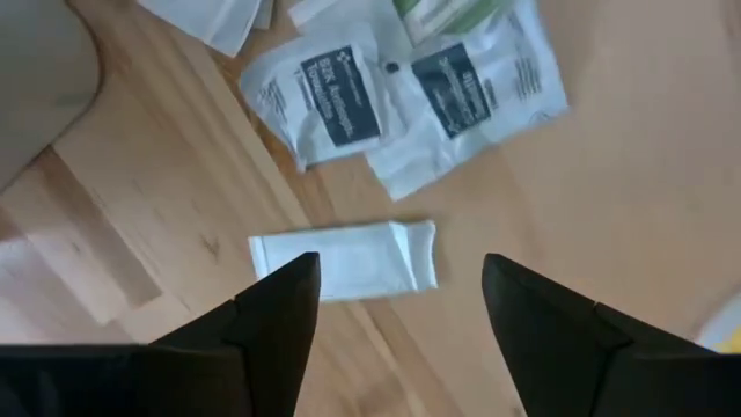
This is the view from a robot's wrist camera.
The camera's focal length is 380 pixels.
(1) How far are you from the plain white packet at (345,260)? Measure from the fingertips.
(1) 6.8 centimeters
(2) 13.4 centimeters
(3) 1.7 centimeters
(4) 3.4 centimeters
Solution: 1
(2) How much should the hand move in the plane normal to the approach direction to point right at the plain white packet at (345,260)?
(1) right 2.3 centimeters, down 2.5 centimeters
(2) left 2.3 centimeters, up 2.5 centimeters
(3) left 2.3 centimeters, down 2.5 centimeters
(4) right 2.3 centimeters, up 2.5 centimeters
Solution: 3
